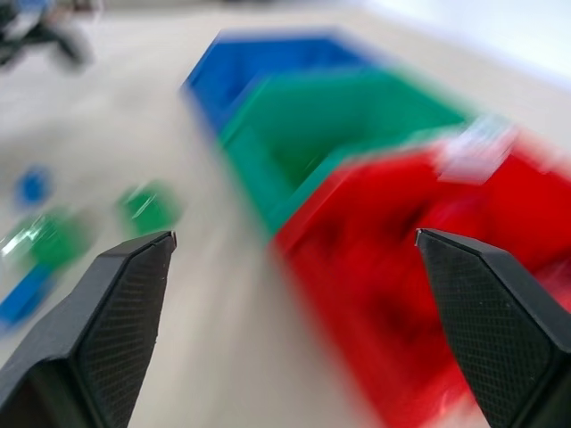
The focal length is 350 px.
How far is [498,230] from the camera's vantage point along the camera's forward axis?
0.730ft

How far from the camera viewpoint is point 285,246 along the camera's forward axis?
0.701ft

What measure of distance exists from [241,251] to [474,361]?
0.183m

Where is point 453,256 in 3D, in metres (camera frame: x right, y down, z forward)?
(0.041, 0.010, 0.084)

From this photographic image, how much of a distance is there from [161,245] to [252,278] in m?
0.143

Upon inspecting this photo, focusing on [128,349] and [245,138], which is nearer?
[128,349]

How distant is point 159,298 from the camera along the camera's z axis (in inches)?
3.46

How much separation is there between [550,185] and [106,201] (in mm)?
311

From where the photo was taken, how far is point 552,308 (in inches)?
2.43

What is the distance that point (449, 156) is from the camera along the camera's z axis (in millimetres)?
215

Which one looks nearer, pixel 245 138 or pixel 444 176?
pixel 444 176

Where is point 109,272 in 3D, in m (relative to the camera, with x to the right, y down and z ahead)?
(-0.033, 0.012, 0.068)

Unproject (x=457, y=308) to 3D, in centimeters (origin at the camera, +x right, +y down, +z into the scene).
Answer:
(4.1, 2.2, 8.1)

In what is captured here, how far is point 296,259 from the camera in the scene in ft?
0.692

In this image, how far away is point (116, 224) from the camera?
260mm

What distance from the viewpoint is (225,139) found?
0.289 m

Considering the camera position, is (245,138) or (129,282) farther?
(245,138)

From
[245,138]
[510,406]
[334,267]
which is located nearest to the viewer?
[510,406]

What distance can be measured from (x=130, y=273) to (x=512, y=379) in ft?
0.246

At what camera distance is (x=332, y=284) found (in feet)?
0.624

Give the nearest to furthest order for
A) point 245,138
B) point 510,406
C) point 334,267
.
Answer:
point 510,406
point 334,267
point 245,138
